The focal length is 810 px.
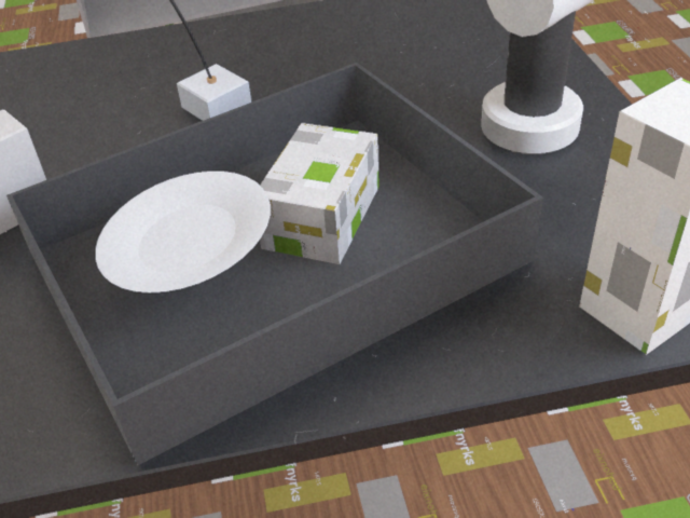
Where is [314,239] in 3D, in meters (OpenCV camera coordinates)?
(-0.029, -0.019, 0.755)

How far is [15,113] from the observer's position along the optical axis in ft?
3.313

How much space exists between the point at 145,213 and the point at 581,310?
1.346 feet

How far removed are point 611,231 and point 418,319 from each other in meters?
0.178

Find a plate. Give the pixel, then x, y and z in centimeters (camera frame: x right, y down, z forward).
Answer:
(182, 231), at (-15.0, -2.5, 74.0)

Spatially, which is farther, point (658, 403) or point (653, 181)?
point (658, 403)

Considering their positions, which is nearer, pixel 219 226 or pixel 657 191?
pixel 657 191

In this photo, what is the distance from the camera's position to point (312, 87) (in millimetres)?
882

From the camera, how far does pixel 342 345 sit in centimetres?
67.4

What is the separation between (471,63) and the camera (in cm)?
103.2

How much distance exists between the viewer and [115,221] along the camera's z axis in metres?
0.753

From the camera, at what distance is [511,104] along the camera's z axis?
878mm

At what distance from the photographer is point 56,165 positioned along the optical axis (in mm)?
920

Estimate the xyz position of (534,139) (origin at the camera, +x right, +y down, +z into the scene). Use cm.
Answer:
(20.1, -12.7, 86.6)

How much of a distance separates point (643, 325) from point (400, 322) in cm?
19.6

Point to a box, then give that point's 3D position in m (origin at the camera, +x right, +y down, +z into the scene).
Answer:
[320, 192], at (-0.022, -0.061, 0.741)

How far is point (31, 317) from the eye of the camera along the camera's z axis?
0.741 metres

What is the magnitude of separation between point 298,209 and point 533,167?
11.02 inches
